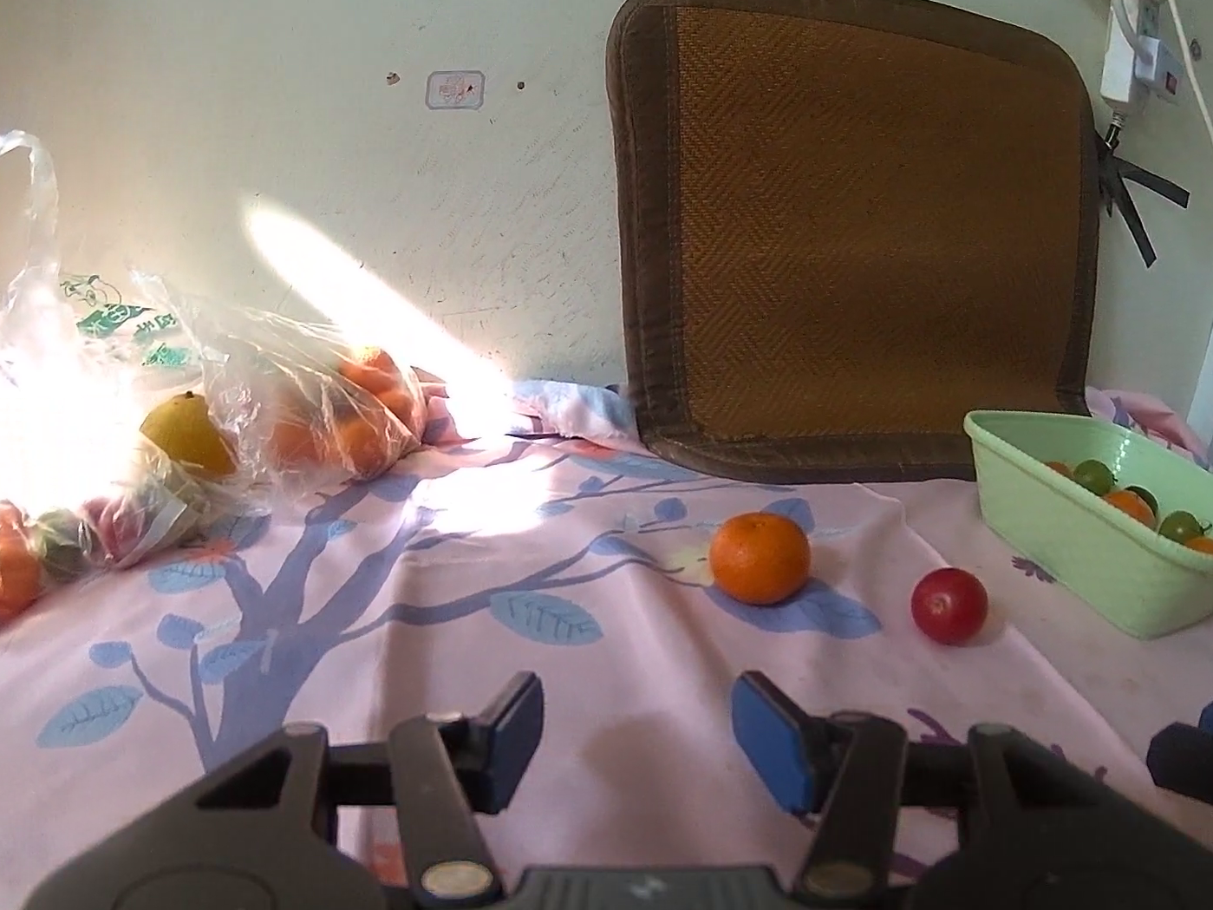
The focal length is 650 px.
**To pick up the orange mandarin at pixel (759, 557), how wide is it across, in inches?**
1.5 inches

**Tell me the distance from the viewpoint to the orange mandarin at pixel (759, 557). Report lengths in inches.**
9.1 inches

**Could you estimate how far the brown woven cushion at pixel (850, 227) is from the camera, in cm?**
36.7 centimeters

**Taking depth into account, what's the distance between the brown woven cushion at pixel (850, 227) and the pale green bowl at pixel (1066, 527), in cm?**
23.4 centimeters

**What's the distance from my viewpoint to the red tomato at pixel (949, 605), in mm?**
214 millimeters

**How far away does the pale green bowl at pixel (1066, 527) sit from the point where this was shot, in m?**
0.250 meters

